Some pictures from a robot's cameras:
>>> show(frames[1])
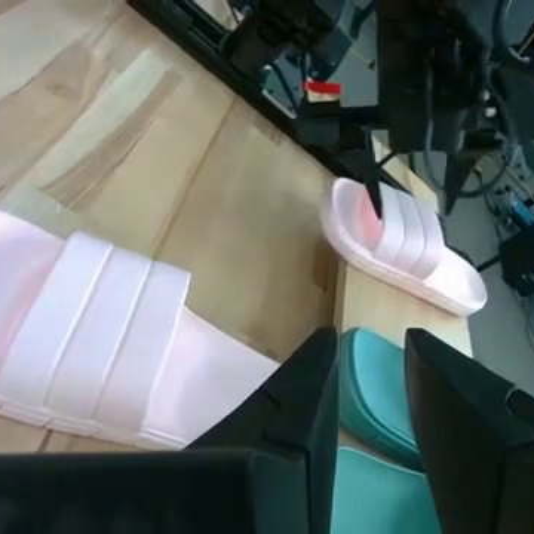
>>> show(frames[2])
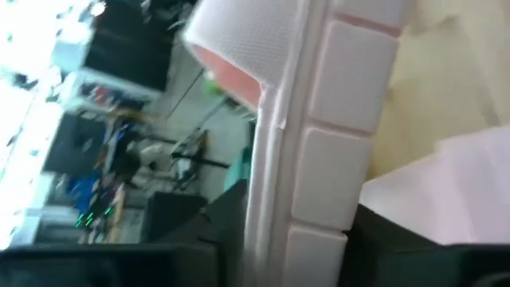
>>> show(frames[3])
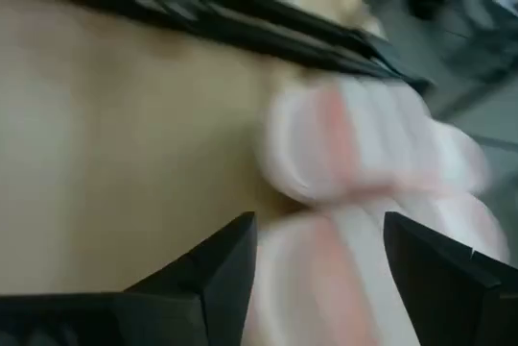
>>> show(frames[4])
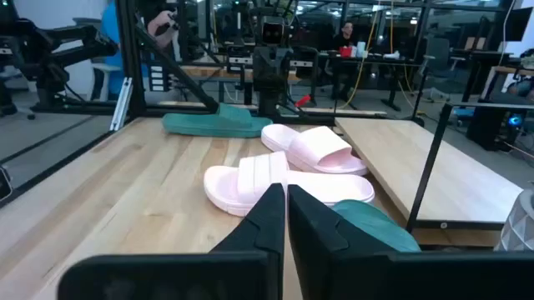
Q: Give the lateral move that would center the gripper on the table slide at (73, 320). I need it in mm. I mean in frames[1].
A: left by 142
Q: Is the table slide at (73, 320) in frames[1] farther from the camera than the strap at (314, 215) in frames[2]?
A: Yes.
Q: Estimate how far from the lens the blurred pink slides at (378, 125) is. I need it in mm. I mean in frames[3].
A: 213
